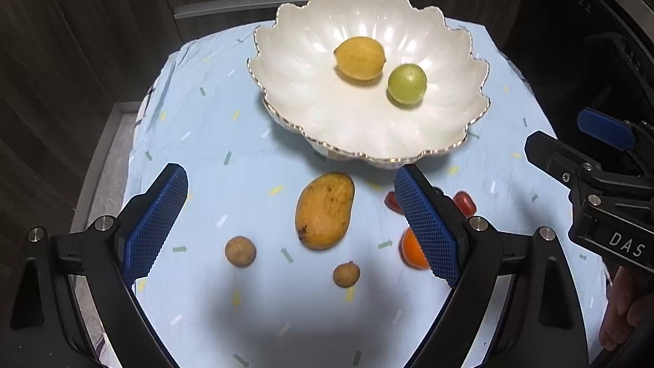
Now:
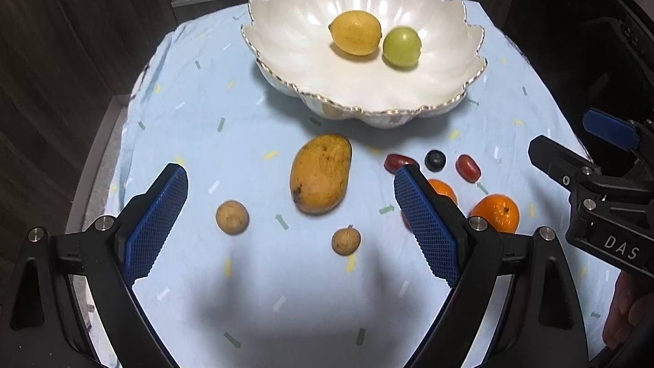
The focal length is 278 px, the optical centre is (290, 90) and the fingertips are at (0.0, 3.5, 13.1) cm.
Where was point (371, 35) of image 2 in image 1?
[375, 61]
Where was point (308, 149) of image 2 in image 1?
[313, 189]
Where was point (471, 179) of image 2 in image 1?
[466, 215]
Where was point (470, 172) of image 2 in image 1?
[465, 208]
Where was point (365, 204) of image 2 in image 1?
[365, 240]
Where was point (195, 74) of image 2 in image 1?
[200, 101]
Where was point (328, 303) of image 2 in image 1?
[328, 328]
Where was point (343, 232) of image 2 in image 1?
[343, 267]
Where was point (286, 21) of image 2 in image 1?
[291, 49]
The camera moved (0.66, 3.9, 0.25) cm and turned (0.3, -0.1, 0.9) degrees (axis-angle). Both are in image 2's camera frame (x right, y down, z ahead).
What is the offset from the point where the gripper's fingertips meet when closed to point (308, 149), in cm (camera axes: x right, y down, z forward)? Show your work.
In image 1: (313, 189)
Lens distortion: too large to triangulate
Estimated depth: about 23.1 cm
Right of the camera = (x - centre x) * depth / focal length = (308 - 290) * 23.1 / 278 = 1.5 cm
Down from the camera = (y - centre y) * depth / focal length = (149 - 90) * 23.1 / 278 = 4.9 cm
From the fingertips = (right, down, depth) - fingertips = (1.5, 4.9, 23.1) - (0.0, 3.5, 13.1) = (1.5, 1.4, 10.0) cm
Between the fingers? no
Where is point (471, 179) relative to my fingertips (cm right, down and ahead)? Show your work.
In image 1: (466, 215)
Lens distortion: too large to triangulate
Estimated depth: about 21.3 cm
Right of the camera: about 17.2 cm
Down from the camera: about 8.5 cm
From the fingertips = (right, down, depth) - fingertips = (17.2, 8.5, 21.3) - (0.0, 3.5, 13.1) = (17.2, 5.0, 8.2) cm
Between the fingers? no
